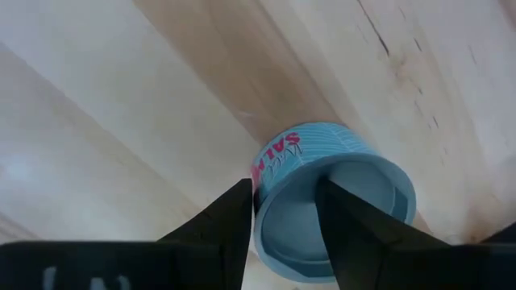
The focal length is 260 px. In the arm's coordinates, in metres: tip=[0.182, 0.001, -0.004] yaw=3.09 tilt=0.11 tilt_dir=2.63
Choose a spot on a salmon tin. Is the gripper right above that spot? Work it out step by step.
Salmon tin: at (295, 216)
Spot straight below the gripper: (286, 191)
Gap right in the picture ≈ 0.005 m
Gap up in the picture ≈ -0.011 m
Picture right, in the arm's axes = (cos(yaw), sin(yaw)) = (cos(3.09), sin(3.09)) = (-0.999, 0.052)
Picture up, in the arm's axes = (-sin(yaw), cos(yaw)) = (-0.052, -0.999)
Move = gap right × picture right + gap up × picture up = 0.005 × (-0.999, 0.052) + (-0.011) × (-0.052, -0.999) = (-0.004, 0.011) m
Goal = tip + move = (0.182, 0.001) + (-0.004, 0.011) = (0.178, 0.012) m
Length of the move = √((-0.004)² + 0.011²) = 0.012 m
Lined up (within 0.02 m)? 0.012 < 0.02, so yes
